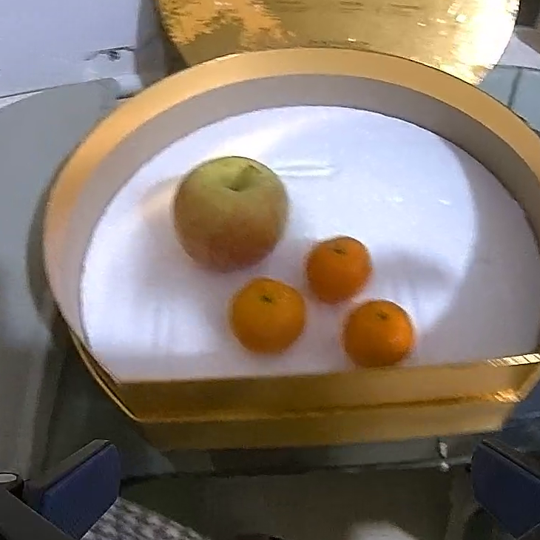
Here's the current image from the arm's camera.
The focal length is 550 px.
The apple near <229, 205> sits 332 millimetres from the camera.
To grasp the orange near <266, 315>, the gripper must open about 44 millimetres.
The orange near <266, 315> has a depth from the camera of 318 millimetres.
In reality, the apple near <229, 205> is 73 millimetres wide.
